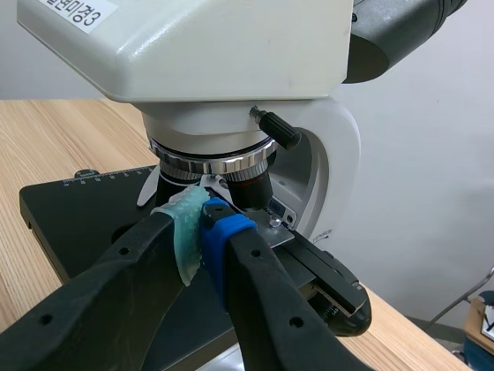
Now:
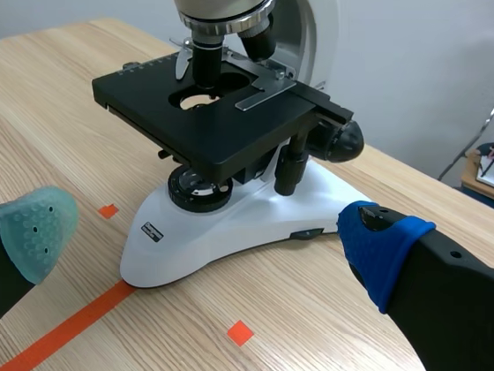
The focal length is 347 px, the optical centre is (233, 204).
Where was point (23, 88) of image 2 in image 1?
[1, 153]
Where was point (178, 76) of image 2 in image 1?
[140, 201]
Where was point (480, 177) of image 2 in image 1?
[485, 330]
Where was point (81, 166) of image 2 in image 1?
[24, 260]
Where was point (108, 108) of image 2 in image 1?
[31, 229]
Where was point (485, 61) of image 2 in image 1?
[491, 207]
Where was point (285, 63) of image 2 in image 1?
[285, 203]
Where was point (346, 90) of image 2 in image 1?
[349, 208]
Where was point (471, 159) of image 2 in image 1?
[475, 306]
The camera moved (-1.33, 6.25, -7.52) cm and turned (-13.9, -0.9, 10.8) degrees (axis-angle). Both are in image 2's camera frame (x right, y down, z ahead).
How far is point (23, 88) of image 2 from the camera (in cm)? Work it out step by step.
Match in image 1: (1, 153)
Lens distortion: small
Without the rotation = (1, 153) rotated by (13.9, 0.9, -10.8) degrees = (-17, 111)
Parallax in x = -17 - 23 = -40 px
Pixels from centre = -17 - 233 = -250 px
Depth = (focal length * move right - pixels from centre * move ahead) / parallax = (347 * (-1.33) - (-250) * (-7.52)) / (-40) = (-461.51 - 1880) / (-40) = -2341.51 / (-40) = 58.5 cm
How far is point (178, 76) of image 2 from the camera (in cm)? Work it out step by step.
Match in image 1: (140, 201)
Lens distortion: small
Without the rotation = (140, 201) rotated by (13.9, 0.9, -10.8) degrees = (137, 133)
Parallax in y = 133 - 76 = 57 px
Pixels from centre = 133 - 204 = -71 px
Depth = (focal length * move down - pixels from centre * move ahead) / parallax = (347 * 6.25 - (-71) * (-7.52)) / 57 = (2168.75 - 533.92) / 57 = 1634.83 / 57 = 28.7 cm
